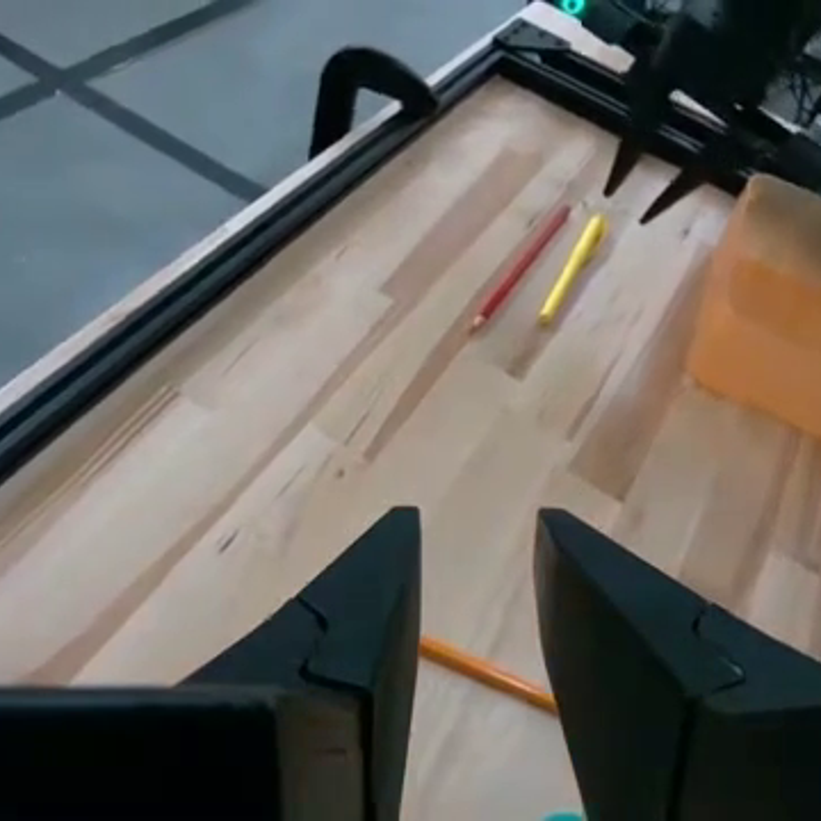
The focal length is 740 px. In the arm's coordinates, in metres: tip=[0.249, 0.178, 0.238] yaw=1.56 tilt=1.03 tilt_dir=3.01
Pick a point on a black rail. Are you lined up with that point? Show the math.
Black rail: at (99, 391)
Going straight down, the gripper lands: below the picture
Gap right in the picture ≈ -0.144 m
Gap up in the picture ≈ 0.208 m
Picture right, in the arm's axes = (cos(yaw), sin(yaw)) = (cos(1.56), sin(1.56)) = (0.011, 1.000)
Picture up, in the arm's axes = (-sin(yaw), cos(yaw)) = (-1.000, 0.011)
Move = gap right · picture right + gap up · picture up = -0.144 · (0.011, 1.000) + 0.208 · (-1.000, 0.011) = (-0.210, -0.142) m
New position = tip + move = (0.249, 0.178) + (-0.210, -0.142) = (0.039, 0.036) m
Distance to move = √((-0.210)² + (-0.142)²) = 0.254 m
Lined up (within 0.02 m)? 0.254 ≥ 0.02, so no
